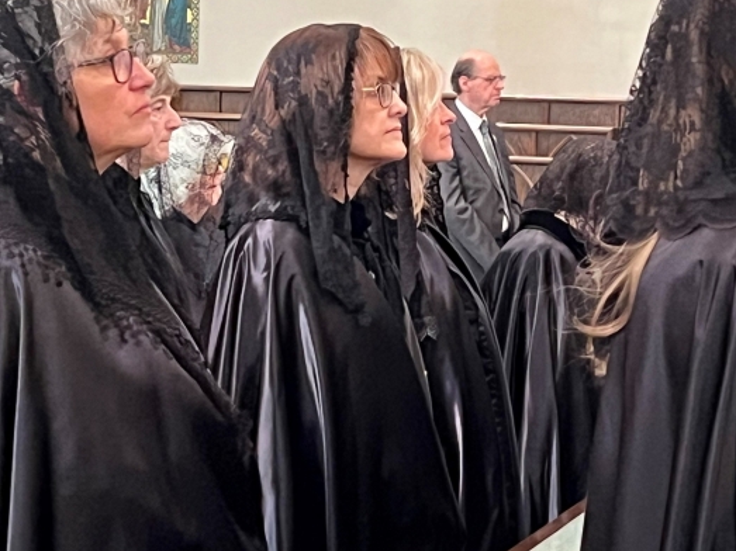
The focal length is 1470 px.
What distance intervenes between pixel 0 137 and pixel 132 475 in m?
0.58

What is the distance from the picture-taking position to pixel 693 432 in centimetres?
199

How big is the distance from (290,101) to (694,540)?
2.01 metres

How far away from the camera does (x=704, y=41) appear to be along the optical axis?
203 cm

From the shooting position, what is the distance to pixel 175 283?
106 inches

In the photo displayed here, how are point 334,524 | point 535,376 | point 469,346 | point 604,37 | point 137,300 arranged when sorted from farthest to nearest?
1. point 604,37
2. point 535,376
3. point 469,346
4. point 334,524
5. point 137,300

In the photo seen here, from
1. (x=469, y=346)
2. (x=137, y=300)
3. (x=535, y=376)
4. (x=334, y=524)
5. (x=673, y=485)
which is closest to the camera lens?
(x=673, y=485)

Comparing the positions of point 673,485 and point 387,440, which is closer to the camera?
point 673,485

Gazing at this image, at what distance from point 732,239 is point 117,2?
47.4 inches

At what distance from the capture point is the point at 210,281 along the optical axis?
3.84 meters

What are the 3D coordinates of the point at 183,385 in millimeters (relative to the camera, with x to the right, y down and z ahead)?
(-302, 181, 2425)

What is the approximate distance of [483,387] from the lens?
4.39 meters

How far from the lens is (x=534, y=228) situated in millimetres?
5728

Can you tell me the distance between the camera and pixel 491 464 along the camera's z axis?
427 cm

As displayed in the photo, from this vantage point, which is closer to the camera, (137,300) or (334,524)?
(137,300)

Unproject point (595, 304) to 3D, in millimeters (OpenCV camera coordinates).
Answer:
(341, 43, 2187)

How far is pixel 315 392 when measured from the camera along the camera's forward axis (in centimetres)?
349

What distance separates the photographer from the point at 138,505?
2326 mm

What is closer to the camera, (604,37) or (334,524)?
(334,524)

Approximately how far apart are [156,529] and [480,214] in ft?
20.7

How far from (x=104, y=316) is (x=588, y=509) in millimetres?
828

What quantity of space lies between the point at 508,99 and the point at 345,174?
836cm

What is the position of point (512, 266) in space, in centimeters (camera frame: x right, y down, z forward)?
(56, -4, 564)
